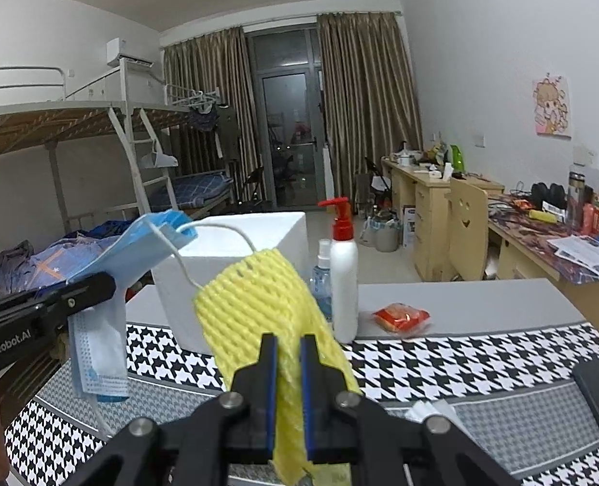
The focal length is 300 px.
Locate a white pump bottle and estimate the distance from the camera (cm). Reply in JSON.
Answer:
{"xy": [344, 276], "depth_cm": 36.5}

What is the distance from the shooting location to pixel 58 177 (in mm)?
1937

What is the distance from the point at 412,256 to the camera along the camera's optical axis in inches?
96.69

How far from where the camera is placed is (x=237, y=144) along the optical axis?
11.997ft

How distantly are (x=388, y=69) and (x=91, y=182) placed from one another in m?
3.665

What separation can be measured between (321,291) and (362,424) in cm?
39.0

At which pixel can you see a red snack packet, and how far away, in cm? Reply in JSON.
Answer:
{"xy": [401, 317], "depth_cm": 40.8}

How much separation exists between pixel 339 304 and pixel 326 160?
3667 millimetres

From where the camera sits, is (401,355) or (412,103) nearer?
(401,355)

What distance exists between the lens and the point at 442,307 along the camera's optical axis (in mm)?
454

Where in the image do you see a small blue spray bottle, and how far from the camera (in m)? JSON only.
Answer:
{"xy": [321, 285], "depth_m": 0.445}

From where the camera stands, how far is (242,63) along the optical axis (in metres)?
3.366

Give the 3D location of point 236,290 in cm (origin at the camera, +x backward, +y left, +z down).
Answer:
(-14.5, 3.1, 2.4)

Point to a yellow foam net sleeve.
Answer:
[258, 304]

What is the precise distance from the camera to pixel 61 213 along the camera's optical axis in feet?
6.529

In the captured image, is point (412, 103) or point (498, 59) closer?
point (498, 59)

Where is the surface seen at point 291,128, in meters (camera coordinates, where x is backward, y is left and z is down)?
(-3.810, 0.100, -1.550)

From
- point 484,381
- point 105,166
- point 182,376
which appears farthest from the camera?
point 105,166

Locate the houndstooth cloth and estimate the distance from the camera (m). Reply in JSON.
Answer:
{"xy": [480, 362], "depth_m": 0.319}

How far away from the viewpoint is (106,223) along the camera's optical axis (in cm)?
186.4

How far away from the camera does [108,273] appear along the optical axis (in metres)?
0.162

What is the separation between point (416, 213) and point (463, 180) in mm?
435
